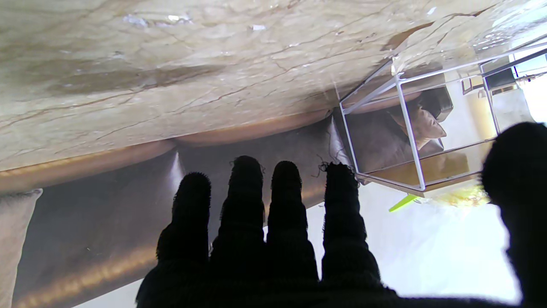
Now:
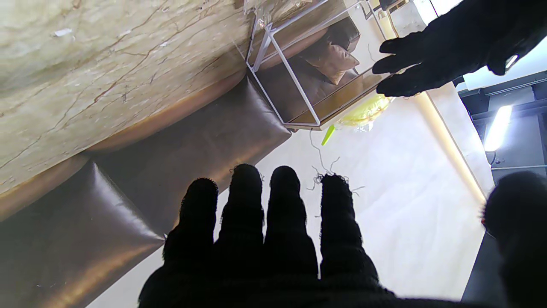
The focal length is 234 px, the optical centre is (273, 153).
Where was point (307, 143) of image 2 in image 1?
[374, 202]
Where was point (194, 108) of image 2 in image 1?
[277, 130]
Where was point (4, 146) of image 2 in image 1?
[132, 113]
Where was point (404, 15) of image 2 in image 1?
[508, 101]
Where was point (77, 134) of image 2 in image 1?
[182, 122]
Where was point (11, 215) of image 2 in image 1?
[96, 173]
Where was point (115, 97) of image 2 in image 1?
[233, 100]
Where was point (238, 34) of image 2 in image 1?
[358, 74]
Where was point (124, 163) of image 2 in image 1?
[202, 161]
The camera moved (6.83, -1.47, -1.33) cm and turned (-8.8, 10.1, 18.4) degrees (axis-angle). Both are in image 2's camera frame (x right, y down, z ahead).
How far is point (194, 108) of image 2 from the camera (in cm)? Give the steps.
In image 1: (277, 130)
Lens distortion: small
With the camera's turn undone = (277, 130) rotated by (8.8, -10.1, -18.4) degrees = (222, 99)
Shift in x = 222 - 194 = 28 px
Pixels from centre = 222 - 273 = -51 px
Depth = (focal length * move right - pixels from centre * move ahead) / shift = (234 * 6.83 - (-51) * (-1.33)) / 28 = (1598.22 - 67.83) / 28 = 1530.39 / 28 = 54.7 cm
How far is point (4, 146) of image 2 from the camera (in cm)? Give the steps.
In image 1: (132, 113)
Lens distortion: too large to triangulate
Depth by eye ~ 23.8 cm
